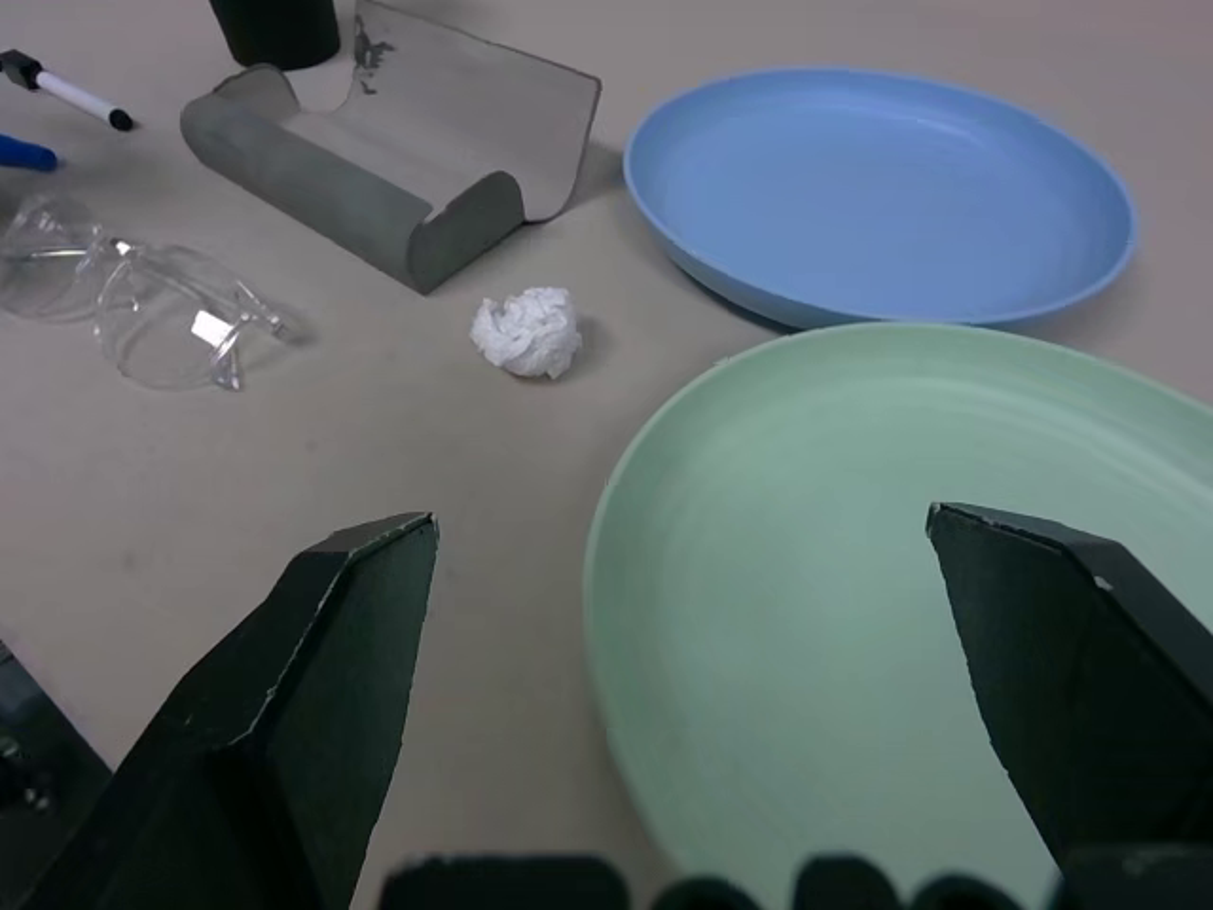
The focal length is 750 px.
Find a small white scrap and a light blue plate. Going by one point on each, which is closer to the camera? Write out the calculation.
Small white scrap: at (527, 336), depth ≈ 23.4 cm
Light blue plate: at (827, 198), depth ≈ 31.5 cm
Depths: 23.4 < 31.5
Answer: small white scrap
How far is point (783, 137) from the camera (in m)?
0.341
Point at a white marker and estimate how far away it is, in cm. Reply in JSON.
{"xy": [116, 114], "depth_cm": 35.4}
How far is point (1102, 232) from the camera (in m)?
0.278
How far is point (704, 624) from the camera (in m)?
0.187
